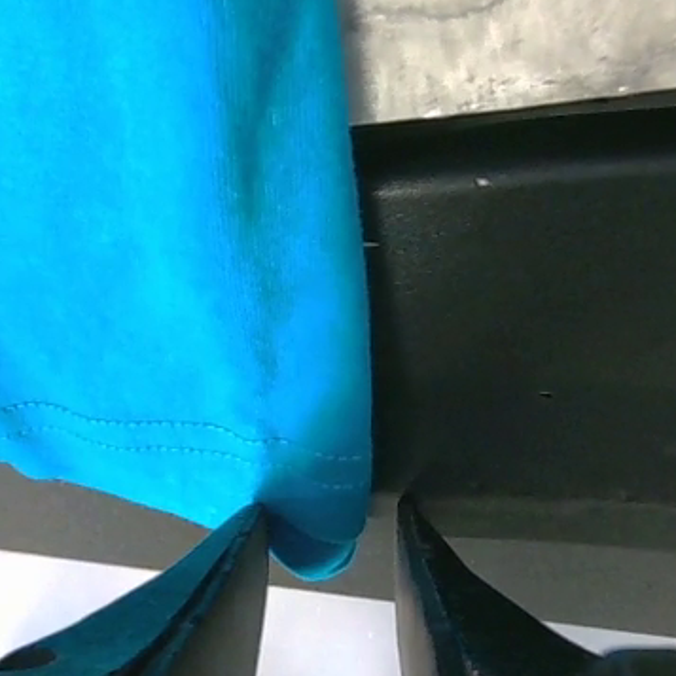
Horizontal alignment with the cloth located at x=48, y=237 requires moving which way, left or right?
left
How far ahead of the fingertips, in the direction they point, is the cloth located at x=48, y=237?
roughly 1.2 cm
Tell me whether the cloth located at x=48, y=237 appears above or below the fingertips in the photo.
above
